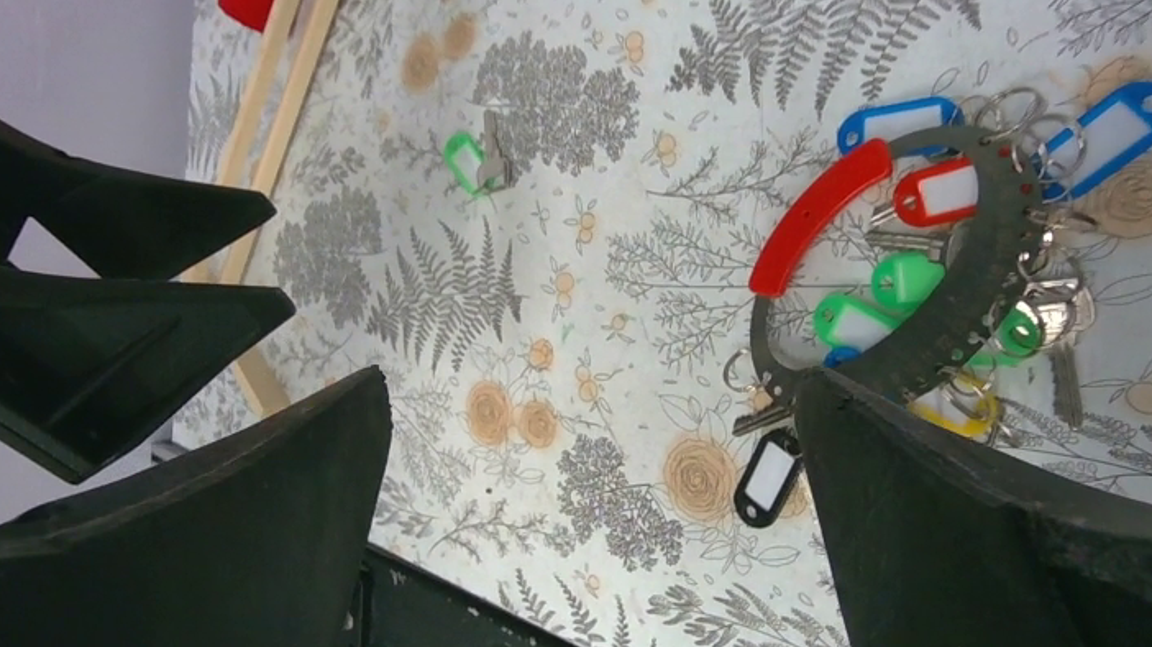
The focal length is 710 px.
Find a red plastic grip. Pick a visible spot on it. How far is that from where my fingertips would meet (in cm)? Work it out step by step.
Where the fingertips would meet: at (591, 384), depth: about 14.9 cm
Red plastic grip: at (862, 169), depth: about 28.4 cm
Ahead = object depth - fingertip depth = 28.4 - 14.9 = 13.5 cm
Right of the fingertips: about 10.8 cm
Down from the fingertips: about -6.9 cm
Straight-line distance = sqrt(ahead^2 + right^2 + down^2) = sqrt(13.5^2 + 10.8^2 + (-6.9)^2) = 18.6 cm
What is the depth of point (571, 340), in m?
0.391
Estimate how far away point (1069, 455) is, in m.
0.248
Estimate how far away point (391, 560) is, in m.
0.492
